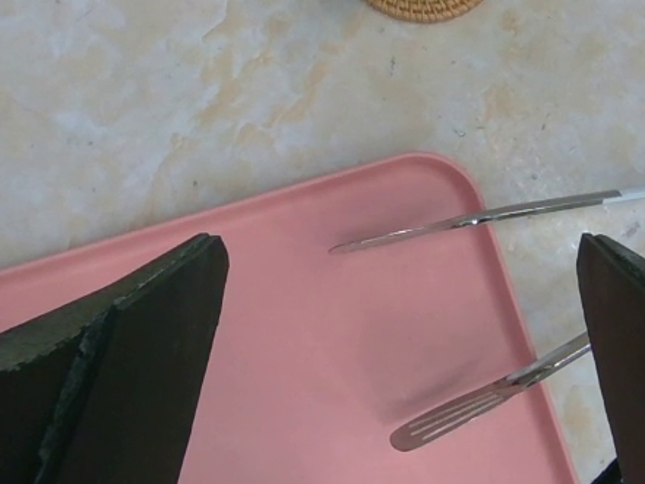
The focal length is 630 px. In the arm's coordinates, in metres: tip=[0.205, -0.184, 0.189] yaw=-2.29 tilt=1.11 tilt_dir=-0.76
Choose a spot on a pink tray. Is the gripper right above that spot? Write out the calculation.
Pink tray: pixel (360, 334)
Spot straight below the gripper: (370, 289)
Error right in the picture ~ -0.005 m
Error up in the picture ~ -0.022 m
Picture right, in the arm's axes = (cos(yaw), sin(yaw)) = (cos(-2.29), sin(-2.29)) = (-0.659, -0.752)
Picture up, in the arm's axes = (-sin(yaw), cos(yaw)) = (0.752, -0.659)
Move = error right * picture right + error up * picture up = -0.005 * (-0.659, -0.752) + (-0.022) * (0.752, -0.659) = (-0.013, 0.018) m
New position = tip + move = (0.205, -0.184) + (-0.013, 0.018) = (0.192, -0.166) m
Length of the move = sqrt((-0.013)**2 + 0.018**2) = 0.022 m
Lined up (within 0.02 m)? 0.022 >= 0.02, so no
